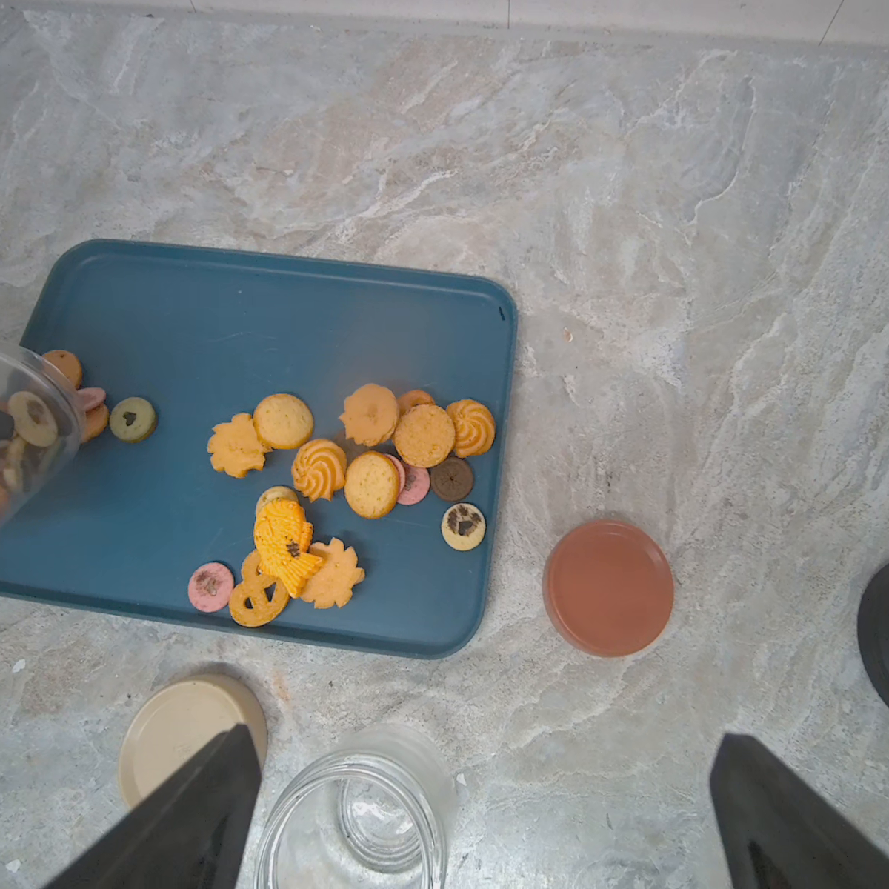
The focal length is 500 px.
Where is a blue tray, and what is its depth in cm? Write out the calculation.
Pixel: (195, 328)
Endpoints: (210, 627), (261, 254)
Span in pixels = √((261 − 210)² + (627 − 254)²) = 376 px
Real span ≈ 27.6 cm
Distance = focal length × real span / span in pixels = 500 × 27.6 / 376 = 36.7 cm
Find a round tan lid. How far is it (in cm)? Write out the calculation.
Pixel: (605, 572)
Endpoints: (544, 588), (673, 588)
Span in pixels = 673 − 544 = 129 px
Real span ≈ 8.4 cm
Distance = focal length × real span / span in pixels = 500 × 8.4 / 129 = 32.6 cm
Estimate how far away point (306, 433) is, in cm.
36.1
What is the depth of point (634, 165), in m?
0.436
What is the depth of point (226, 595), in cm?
33.7
